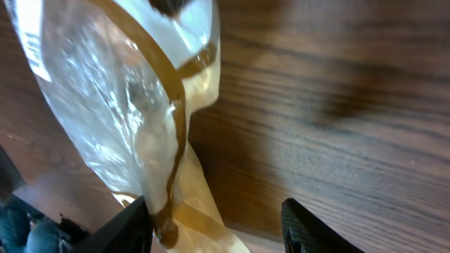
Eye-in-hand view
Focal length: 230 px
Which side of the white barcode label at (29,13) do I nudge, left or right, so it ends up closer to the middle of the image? left
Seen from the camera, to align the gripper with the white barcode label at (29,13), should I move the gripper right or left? left
